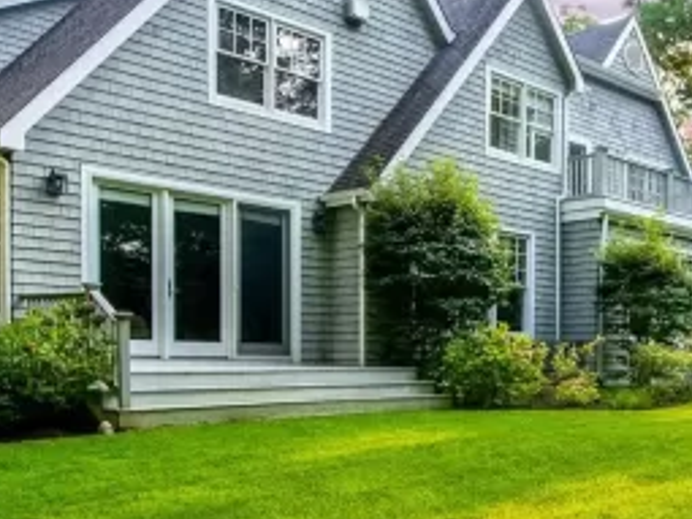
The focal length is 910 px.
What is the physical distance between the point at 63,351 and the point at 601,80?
44.5 feet

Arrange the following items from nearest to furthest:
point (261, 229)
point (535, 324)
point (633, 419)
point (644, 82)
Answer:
point (633, 419) < point (261, 229) < point (535, 324) < point (644, 82)

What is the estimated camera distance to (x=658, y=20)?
121 ft

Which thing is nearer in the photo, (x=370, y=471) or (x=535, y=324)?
(x=370, y=471)

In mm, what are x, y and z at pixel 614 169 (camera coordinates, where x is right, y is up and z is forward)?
(5000, 1673, 16460)

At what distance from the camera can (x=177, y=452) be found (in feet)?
25.5

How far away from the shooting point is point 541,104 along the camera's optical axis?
16.2 meters

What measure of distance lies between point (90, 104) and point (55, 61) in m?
1.08

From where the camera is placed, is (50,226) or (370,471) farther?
(50,226)

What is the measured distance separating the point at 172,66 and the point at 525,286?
6639mm

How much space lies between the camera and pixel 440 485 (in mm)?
6168

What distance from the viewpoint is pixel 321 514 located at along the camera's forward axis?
215 inches

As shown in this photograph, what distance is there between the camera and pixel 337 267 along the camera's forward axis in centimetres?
1352

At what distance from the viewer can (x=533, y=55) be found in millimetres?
16015

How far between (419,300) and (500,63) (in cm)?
485

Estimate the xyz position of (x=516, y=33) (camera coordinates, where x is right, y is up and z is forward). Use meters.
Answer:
(3.02, 3.85, 15.85)

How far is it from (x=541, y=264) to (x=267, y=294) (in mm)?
5250

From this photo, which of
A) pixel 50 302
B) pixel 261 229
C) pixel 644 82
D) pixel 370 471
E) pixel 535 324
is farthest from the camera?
pixel 644 82

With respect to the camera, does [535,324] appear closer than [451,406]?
No

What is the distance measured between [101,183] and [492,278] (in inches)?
203

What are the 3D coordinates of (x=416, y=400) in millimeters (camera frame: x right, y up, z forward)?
(971, -1863, 11950)

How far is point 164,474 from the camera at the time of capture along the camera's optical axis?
682cm

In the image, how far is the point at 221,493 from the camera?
6.10 m
